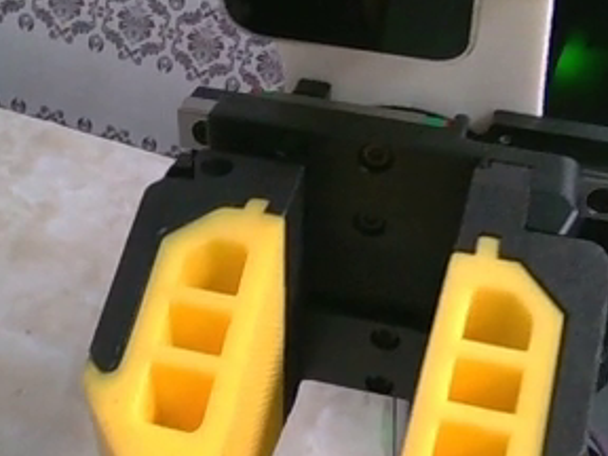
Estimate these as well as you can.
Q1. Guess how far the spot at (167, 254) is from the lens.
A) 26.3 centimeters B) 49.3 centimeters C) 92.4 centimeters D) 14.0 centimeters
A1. D

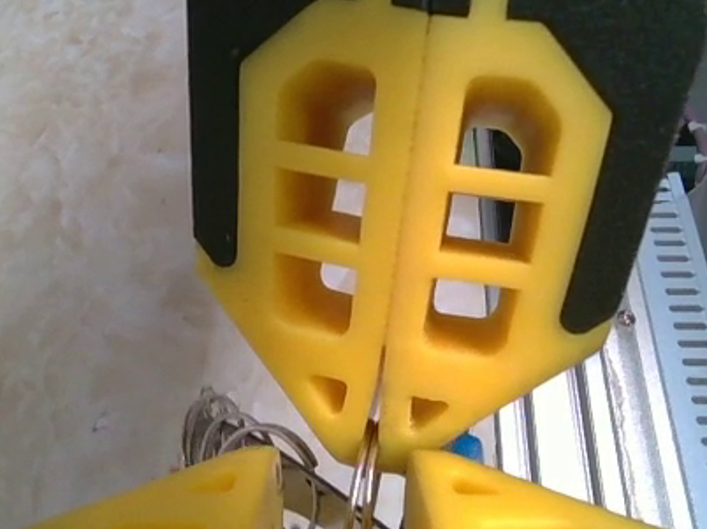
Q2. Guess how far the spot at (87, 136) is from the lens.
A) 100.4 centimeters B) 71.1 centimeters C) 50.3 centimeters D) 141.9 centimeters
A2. C

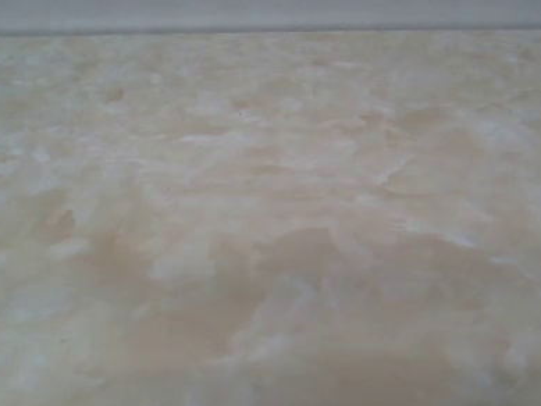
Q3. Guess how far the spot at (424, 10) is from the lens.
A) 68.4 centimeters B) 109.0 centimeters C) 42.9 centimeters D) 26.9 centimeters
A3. C

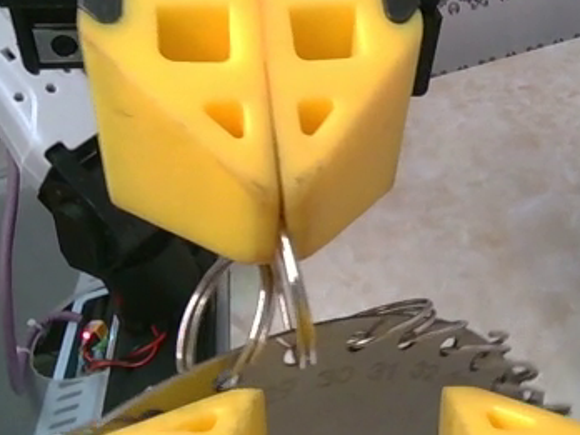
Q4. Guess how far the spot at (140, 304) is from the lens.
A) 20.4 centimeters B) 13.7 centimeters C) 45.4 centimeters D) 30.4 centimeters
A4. C

